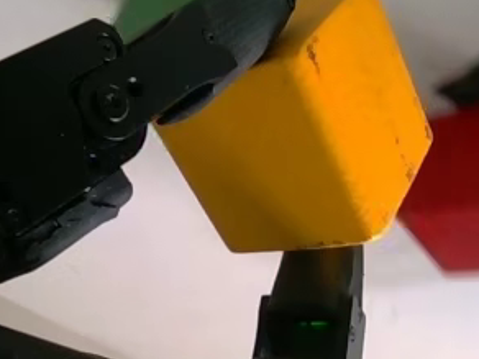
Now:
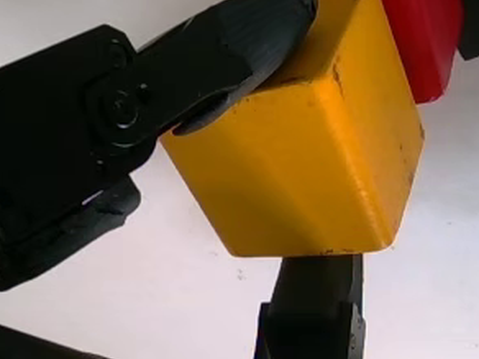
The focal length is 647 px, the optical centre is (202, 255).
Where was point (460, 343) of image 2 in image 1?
out of view
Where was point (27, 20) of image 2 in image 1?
hidden
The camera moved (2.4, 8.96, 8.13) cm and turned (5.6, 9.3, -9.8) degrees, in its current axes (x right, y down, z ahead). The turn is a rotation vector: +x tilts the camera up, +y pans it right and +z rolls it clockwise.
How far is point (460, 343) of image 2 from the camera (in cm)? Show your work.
In image 1: out of view, so can't triangulate
Estimated depth ≈ 33.6 cm
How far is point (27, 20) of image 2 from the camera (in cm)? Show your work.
In image 1: hidden, so can't triangulate
Estimated depth ≈ 27.4 cm
